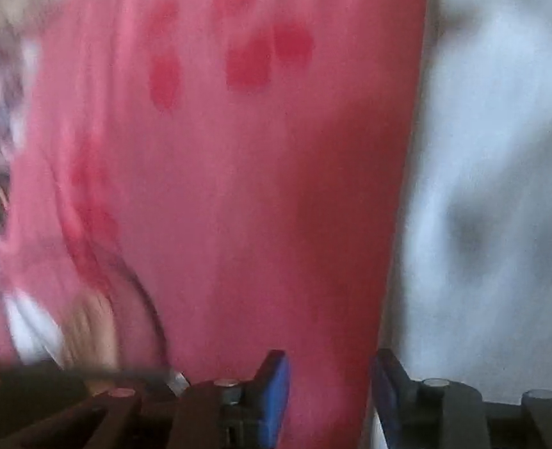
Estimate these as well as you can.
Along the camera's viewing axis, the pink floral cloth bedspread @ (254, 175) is 29 cm out.
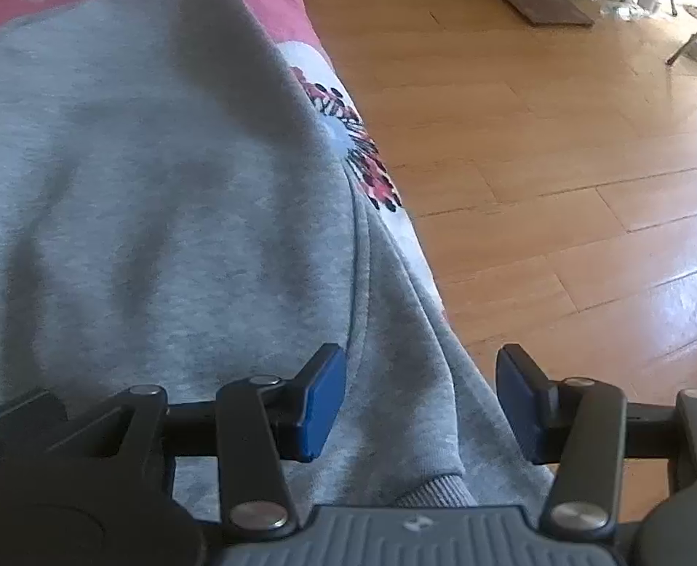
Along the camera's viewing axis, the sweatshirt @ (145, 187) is 24 cm out.
